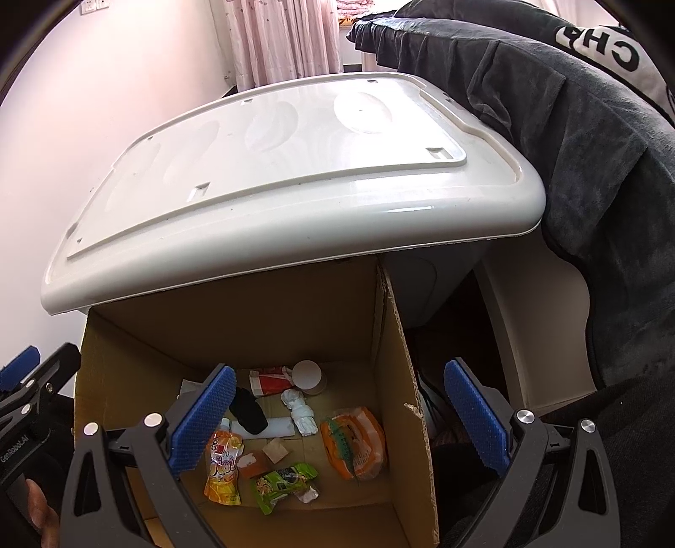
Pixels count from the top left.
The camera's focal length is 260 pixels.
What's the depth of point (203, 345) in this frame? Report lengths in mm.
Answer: 337 mm
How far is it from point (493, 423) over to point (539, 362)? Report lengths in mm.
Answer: 294 mm
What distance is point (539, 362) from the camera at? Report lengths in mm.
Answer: 258 mm
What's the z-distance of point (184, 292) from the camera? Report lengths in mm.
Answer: 217 mm
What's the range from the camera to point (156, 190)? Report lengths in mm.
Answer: 230 mm
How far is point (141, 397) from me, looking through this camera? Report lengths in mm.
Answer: 280 mm
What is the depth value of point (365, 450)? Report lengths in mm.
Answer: 357 mm
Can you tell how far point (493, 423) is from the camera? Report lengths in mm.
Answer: 63 mm
